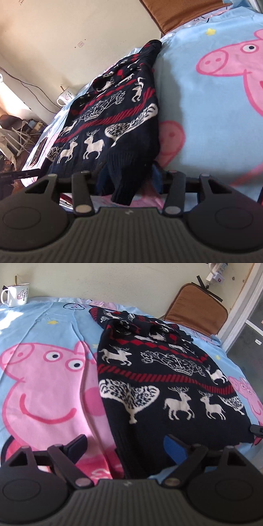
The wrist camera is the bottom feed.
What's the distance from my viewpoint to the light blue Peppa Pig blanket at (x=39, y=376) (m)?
I'd estimate 0.185 meters.
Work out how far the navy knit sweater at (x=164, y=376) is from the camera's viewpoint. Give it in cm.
Its depth is about 25.8 centimeters.
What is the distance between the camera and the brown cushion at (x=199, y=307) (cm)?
It's about 60.0 centimeters away.
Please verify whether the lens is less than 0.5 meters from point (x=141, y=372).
yes
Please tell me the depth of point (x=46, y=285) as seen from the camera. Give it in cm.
Depth: 40.8 centimeters.
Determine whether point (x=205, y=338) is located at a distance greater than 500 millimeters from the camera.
yes
